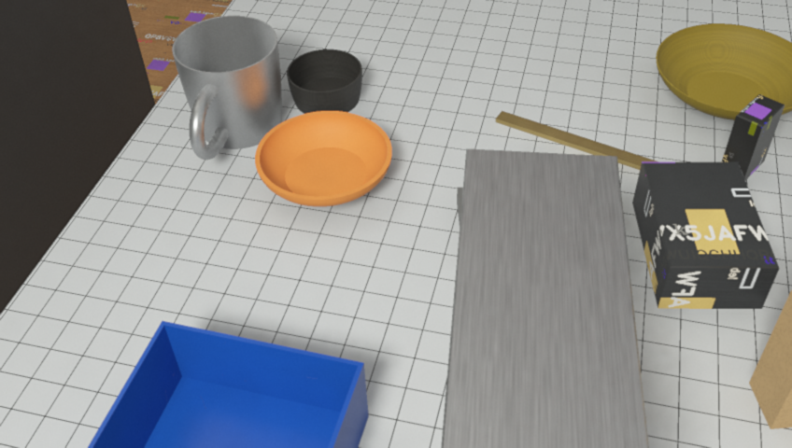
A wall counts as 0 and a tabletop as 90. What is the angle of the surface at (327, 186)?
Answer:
90 deg
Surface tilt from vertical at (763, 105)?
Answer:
90 deg
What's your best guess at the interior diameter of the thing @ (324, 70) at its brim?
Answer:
2.2 in
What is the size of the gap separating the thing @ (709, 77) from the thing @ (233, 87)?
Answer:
11.0 in
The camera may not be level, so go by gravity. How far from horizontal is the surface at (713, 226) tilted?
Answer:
0 deg
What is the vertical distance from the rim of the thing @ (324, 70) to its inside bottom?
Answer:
1.0 in
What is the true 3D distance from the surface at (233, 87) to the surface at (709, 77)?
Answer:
14.5 in
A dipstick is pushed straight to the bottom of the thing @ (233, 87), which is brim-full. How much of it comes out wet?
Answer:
2.7 in
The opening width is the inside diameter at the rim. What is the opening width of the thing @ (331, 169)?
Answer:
3.5 in
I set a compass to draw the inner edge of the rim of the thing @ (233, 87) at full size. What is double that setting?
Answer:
2.8 in
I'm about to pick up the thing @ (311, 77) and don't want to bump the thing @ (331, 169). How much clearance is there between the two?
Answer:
0.8 in
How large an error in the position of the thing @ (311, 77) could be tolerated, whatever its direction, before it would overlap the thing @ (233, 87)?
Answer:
0.3 in
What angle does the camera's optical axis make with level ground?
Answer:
45 deg
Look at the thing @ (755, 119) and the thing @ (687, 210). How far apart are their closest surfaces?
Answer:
1.0 in
